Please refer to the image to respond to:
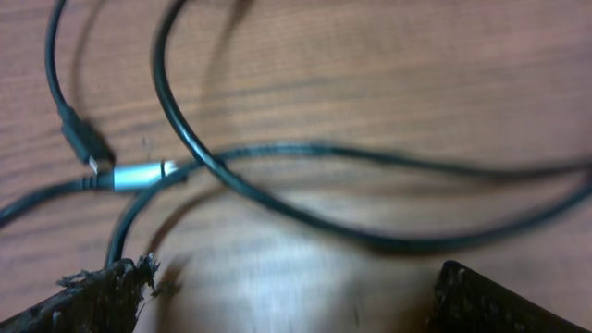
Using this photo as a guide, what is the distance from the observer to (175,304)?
0.11 meters

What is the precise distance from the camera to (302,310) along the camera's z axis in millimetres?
102

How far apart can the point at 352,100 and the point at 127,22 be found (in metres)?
0.14

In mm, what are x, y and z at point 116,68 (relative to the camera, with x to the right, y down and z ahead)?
(-94, -51, 158)

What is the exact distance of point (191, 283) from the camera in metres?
0.11

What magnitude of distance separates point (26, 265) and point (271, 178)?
0.345ft

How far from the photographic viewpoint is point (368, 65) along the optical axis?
0.456ft

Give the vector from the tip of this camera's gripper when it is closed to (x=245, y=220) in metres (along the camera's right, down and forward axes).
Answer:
(-0.018, -0.013, 0.022)

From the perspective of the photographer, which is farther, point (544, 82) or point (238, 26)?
point (238, 26)

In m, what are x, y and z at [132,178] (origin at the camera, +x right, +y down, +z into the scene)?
(-0.069, 0.006, 0.127)

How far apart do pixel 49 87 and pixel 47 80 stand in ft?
0.04

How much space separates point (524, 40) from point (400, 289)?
124mm

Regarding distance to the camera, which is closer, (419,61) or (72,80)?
(419,61)

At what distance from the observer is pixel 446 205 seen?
4.32 inches

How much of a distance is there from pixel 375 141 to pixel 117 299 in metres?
0.10

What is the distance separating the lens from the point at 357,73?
13.8cm

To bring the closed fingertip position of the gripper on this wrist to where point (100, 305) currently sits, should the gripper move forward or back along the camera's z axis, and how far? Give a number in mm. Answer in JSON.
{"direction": "back", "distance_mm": 22}

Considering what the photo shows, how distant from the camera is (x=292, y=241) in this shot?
111mm

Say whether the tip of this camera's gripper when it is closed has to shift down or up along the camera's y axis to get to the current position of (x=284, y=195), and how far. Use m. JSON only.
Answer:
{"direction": "up", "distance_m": 0.023}

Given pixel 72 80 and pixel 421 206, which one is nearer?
pixel 421 206

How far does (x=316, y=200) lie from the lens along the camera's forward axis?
11.7 cm

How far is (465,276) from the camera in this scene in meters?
0.08

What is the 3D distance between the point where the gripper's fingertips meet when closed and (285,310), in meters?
0.02

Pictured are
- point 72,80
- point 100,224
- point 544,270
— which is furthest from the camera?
point 72,80

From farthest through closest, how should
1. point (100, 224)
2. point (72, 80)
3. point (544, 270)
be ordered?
point (72, 80) → point (100, 224) → point (544, 270)

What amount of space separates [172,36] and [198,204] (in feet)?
0.32

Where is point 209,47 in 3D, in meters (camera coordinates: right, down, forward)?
(-0.044, -0.061, 0.155)
